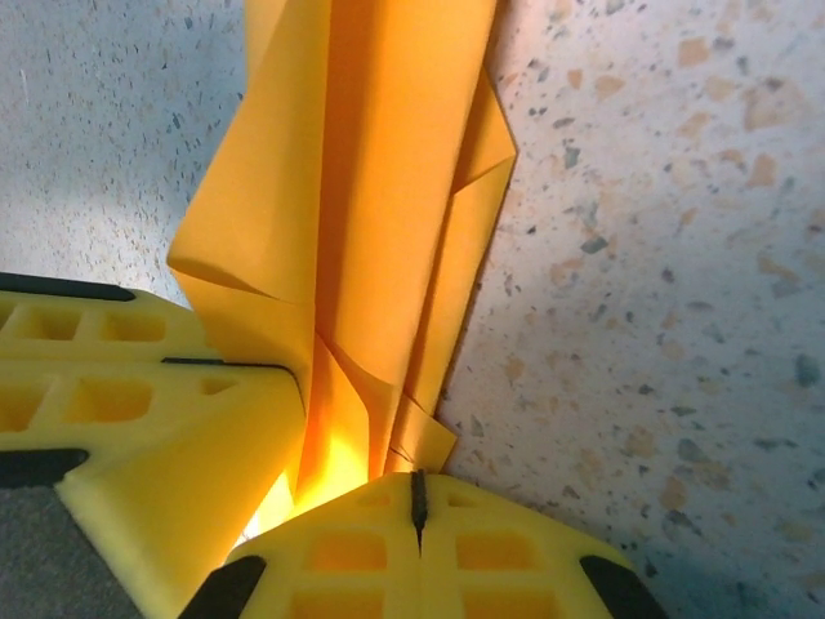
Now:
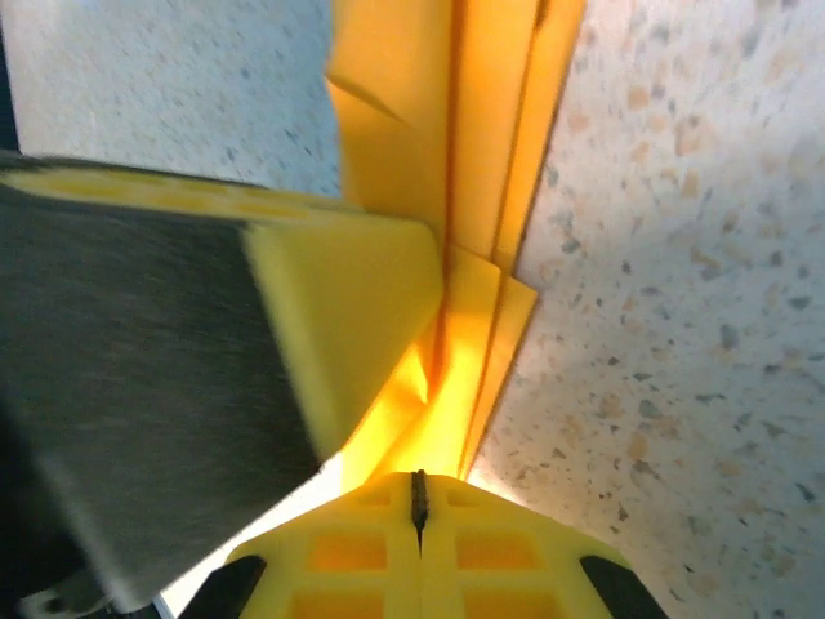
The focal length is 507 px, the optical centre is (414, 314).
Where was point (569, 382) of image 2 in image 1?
[586, 410]
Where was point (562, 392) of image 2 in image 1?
[577, 422]
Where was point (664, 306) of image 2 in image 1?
[717, 326]
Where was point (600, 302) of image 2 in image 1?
[630, 316]
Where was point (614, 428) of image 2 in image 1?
[643, 470]
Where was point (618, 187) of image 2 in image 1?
[659, 171]
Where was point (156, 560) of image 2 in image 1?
out of view
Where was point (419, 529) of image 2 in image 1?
on the gripper
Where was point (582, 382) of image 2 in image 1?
[603, 411]
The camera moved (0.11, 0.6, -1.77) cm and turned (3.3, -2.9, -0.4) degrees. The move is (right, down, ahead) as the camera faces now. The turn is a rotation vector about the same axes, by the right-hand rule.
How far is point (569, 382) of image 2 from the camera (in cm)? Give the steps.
Match in image 1: (586, 410)
Lens distortion: small
Without the rotation = (586, 410) rotated by (-3.3, 2.9, 0.4) degrees = (617, 444)
Parallax in y = 444 - 382 = 62 px
Pixels from centre = 444 - 314 = 130 px
Depth = (focal length * move down - pixels from centre * move ahead) / parallax = (507 * 0.6 - 130 * (-1.77)) / 62 = (304.2 - (-230.1)) / 62 = 534.3 / 62 = 8.6 cm
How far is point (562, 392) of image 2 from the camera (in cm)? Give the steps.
Match in image 1: (577, 422)
Lens distortion: small
Without the rotation = (577, 422) rotated by (-3.3, 2.9, 0.4) degrees = (608, 456)
Parallax in y = 456 - 392 = 64 px
Pixels from centre = 456 - 314 = 142 px
Depth = (focal length * move down - pixels from centre * move ahead) / parallax = (507 * 0.6 - 142 * (-1.77)) / 64 = (304.2 - (-251.34)) / 64 = 555.54 / 64 = 8.7 cm
